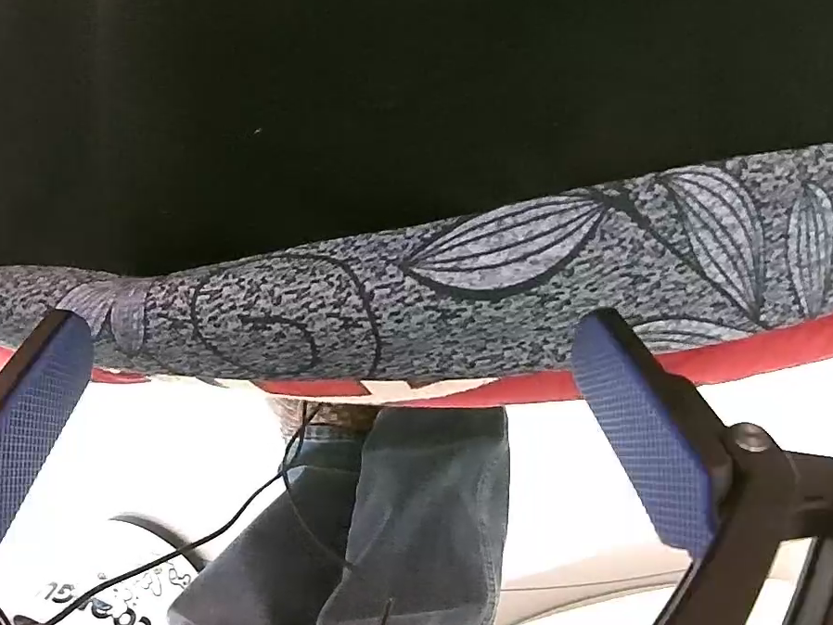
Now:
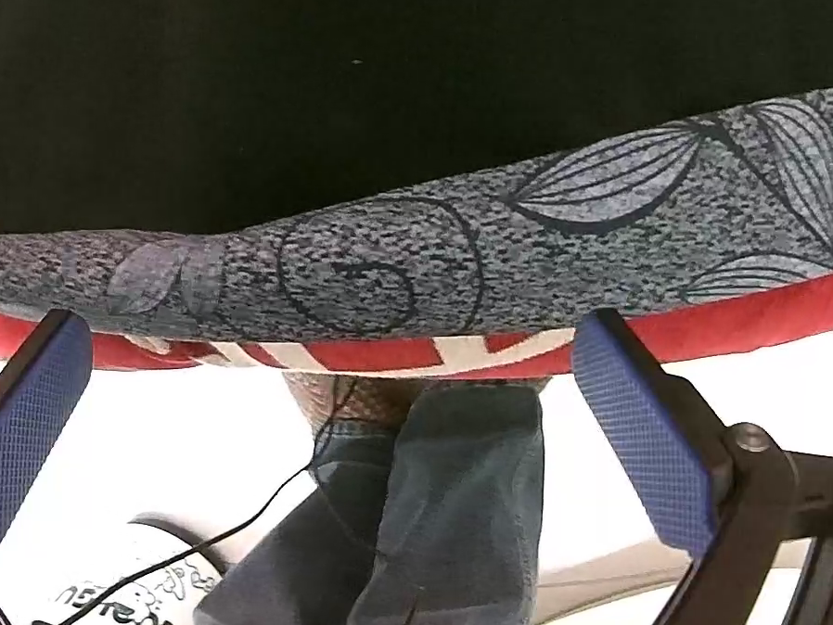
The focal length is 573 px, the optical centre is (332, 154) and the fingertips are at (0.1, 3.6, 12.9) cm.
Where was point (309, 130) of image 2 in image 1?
[223, 186]
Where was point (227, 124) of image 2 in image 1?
[152, 177]
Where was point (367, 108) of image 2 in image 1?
[271, 173]
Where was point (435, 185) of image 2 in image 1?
[339, 244]
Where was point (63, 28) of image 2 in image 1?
[11, 76]
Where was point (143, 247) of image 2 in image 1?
[78, 287]
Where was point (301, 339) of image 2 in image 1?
[223, 376]
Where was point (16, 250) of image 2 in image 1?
out of view
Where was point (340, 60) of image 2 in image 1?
[245, 129]
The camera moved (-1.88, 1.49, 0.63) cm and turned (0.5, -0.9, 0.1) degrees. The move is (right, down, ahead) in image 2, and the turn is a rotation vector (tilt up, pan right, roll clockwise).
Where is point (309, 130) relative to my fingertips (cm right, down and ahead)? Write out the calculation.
Same point in image 1: (223, 186)
Lens distortion: small
Without the rotation = (223, 186) rotated by (-0.5, 0.9, -0.1) degrees = (232, 191)
Parallax in x = 232 − 309 = -77 px
Pixels from centre = 232 − 332 = -100 px
Depth = (focal length × move right − pixels from centre × move ahead) ÷ parallax = (573 × (-1.88) − (-100) × 0.63) ÷ (-77) = (-1077.24 − (-63)) ÷ (-77) = -1014.24 ÷ (-77) = 13.2 cm
Right of the camera = (x − centre x) × depth ÷ focal length = (309 − 332) × 13.2 ÷ 573 = -0.5 cm
Down from the camera = (y − centre y) × depth ÷ focal length = (130 − 154) × 13.2 ÷ 573 = -0.6 cm
Offset = (right, down, depth) − fingertips = (-0.5, -0.6, 13.2) − (0.1, 3.6, 12.9) = (-0.6, -4.2, 0.3) cm
Between the fingers? no
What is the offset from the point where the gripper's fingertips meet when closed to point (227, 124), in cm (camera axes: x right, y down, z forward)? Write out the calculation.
Same point in image 1: (152, 177)
Lens distortion: too large to triangulate
Depth by eye ≈ 14.0 cm
Right of the camera = (x − centre x) × depth ÷ focal length = (227 − 332) × 14.0 ÷ 573 = -2.6 cm
Down from the camera = (y − centre y) × depth ÷ focal length = (124 − 154) × 14.0 ÷ 573 = -0.7 cm
Offset = (right, down, depth) − fingertips = (-2.6, -0.7, 14.0) − (0.1, 3.6, 12.9) = (-2.7, -4.3, 1.1) cm
Between the fingers? no
